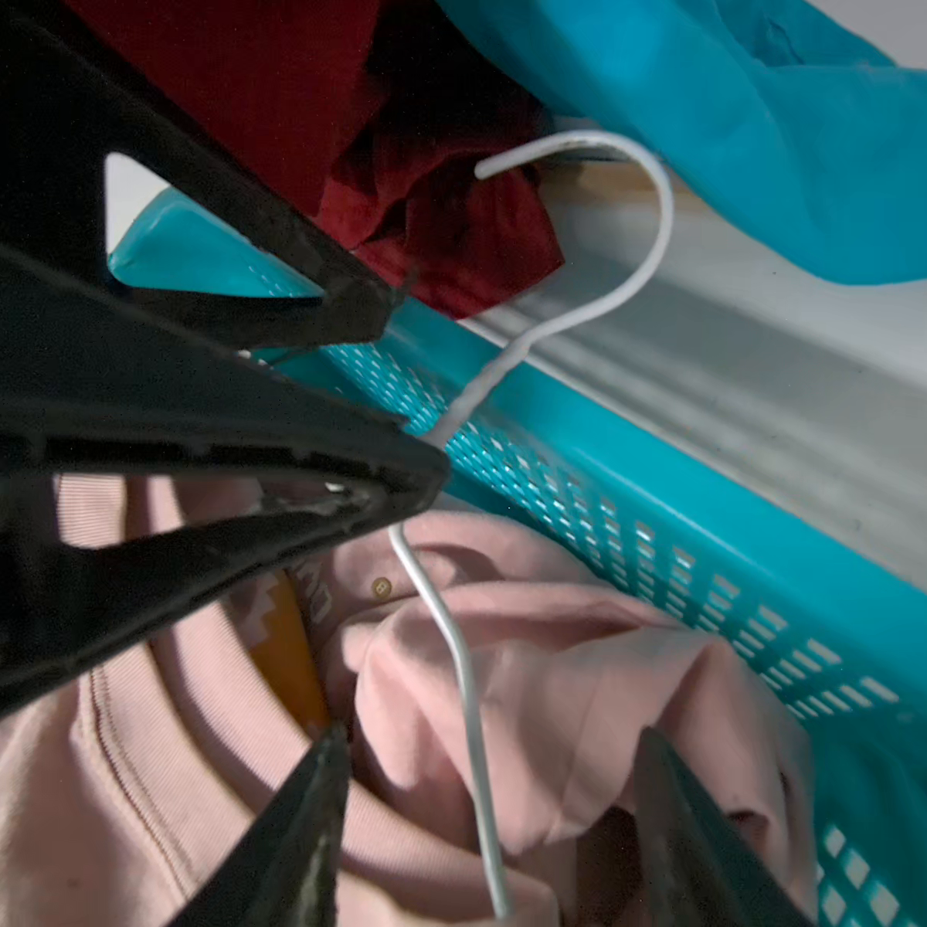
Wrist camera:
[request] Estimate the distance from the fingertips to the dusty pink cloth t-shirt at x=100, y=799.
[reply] 12.9 cm
